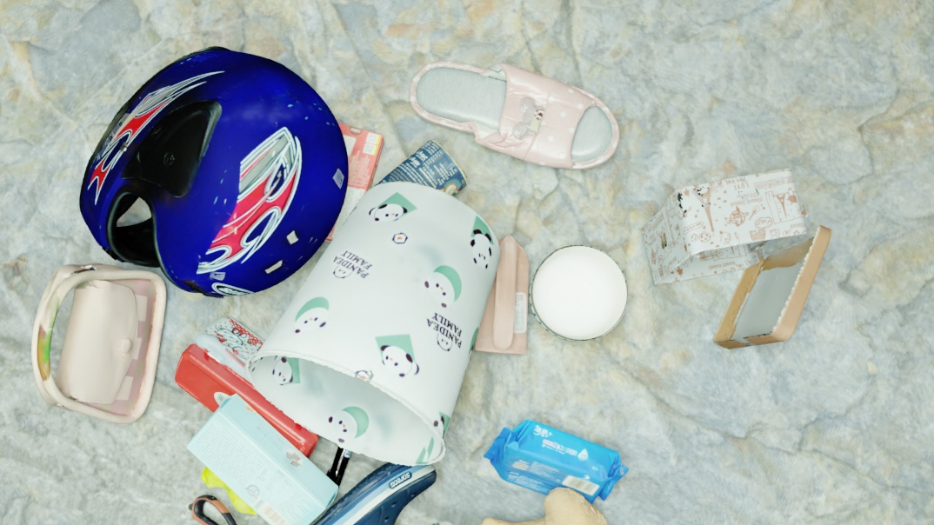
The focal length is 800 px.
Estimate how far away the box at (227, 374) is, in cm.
100.3
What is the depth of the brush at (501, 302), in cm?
98.5
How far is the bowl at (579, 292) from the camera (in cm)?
98.1
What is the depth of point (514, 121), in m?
0.975
